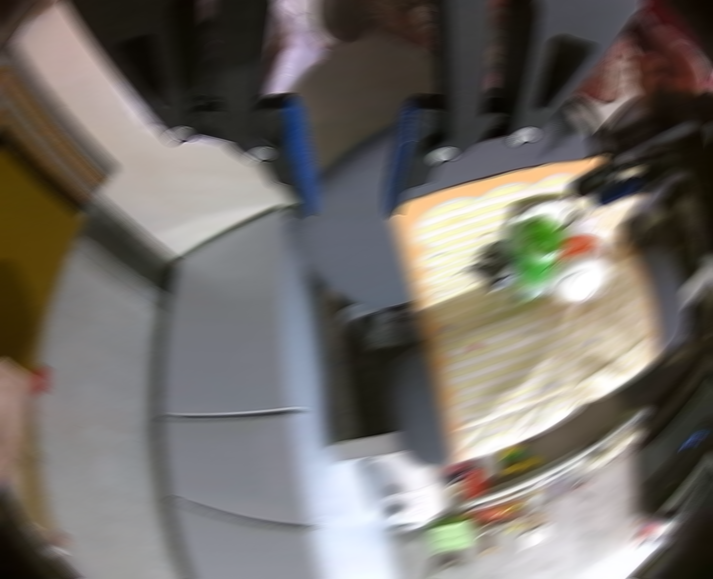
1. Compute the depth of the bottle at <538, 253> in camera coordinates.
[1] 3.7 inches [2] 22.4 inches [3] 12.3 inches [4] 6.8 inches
[3]
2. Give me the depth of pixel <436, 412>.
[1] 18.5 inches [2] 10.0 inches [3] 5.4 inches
[1]
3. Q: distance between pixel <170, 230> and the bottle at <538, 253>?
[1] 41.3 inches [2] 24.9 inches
[1]
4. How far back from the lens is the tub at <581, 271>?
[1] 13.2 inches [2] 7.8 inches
[1]
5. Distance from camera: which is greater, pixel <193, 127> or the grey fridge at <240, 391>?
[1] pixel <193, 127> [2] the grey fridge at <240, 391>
[2]
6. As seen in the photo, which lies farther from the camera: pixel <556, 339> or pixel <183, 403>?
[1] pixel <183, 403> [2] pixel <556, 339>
[1]
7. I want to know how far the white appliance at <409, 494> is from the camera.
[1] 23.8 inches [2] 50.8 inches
[1]
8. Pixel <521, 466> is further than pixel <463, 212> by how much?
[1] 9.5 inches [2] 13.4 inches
[2]
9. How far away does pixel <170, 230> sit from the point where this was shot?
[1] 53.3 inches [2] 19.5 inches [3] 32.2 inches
[3]
